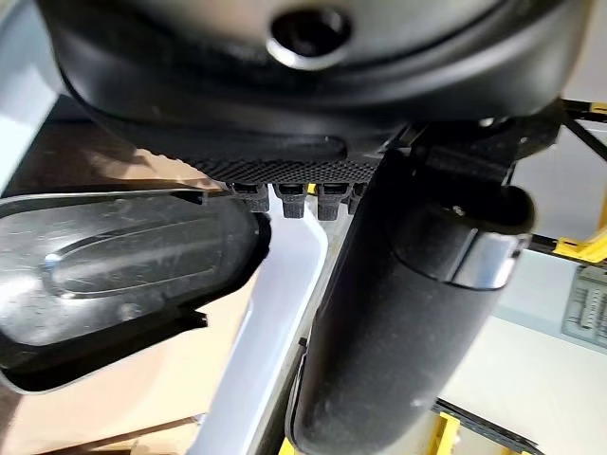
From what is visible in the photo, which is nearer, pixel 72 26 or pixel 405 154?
pixel 72 26

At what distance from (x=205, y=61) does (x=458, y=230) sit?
0.052 metres

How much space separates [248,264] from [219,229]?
74 millimetres

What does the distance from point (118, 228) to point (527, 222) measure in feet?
0.890

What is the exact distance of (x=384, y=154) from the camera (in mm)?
64

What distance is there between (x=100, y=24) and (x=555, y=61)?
6.6 cm

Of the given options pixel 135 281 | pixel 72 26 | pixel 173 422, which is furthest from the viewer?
pixel 173 422

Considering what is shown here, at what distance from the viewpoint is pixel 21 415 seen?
21.4cm

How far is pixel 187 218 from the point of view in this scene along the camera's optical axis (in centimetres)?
27.8

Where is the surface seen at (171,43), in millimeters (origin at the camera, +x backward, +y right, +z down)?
(-42, -22, -29)

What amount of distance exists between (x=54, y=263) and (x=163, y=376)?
0.186 m

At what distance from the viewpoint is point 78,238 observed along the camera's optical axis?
21.9cm

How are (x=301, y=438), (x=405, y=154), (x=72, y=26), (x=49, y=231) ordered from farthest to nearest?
(x=49, y=231)
(x=301, y=438)
(x=405, y=154)
(x=72, y=26)

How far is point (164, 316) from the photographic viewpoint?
0.288 metres

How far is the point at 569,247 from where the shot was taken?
2.111 feet

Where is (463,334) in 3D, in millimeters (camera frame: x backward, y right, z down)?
(-64, 32, 21)

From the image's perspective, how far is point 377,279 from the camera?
0.208 feet

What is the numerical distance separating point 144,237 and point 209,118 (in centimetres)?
23.9

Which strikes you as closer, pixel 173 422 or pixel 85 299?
pixel 85 299

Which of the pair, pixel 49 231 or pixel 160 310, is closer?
pixel 49 231

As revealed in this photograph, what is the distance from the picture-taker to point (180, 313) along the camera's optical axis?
30.1 centimetres

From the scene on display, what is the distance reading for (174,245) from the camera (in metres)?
0.274

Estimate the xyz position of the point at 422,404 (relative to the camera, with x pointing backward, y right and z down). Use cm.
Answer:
(-7.5, 2.7, 4.3)
